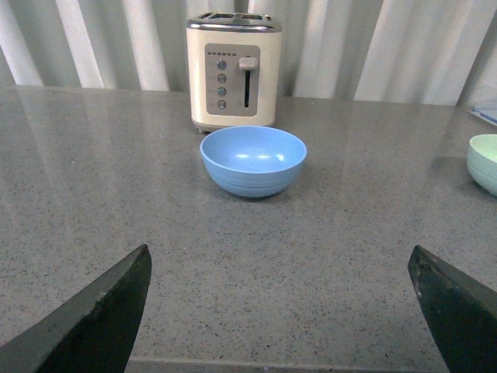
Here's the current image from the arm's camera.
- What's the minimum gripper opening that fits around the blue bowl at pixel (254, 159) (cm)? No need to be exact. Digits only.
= 12
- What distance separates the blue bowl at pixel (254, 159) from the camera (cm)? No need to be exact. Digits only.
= 45
